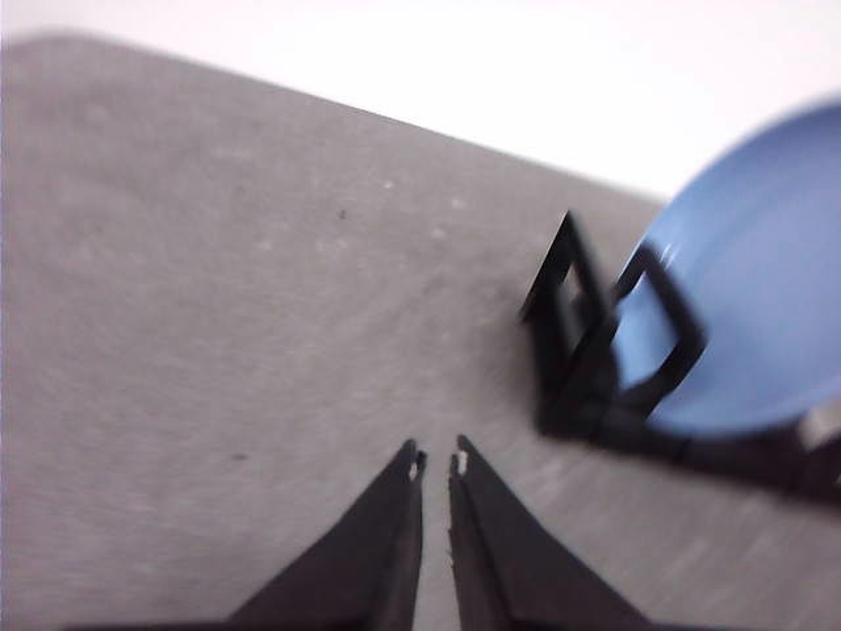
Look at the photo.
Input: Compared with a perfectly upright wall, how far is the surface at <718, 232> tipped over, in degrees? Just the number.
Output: 21
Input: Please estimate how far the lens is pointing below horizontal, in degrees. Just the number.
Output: 34
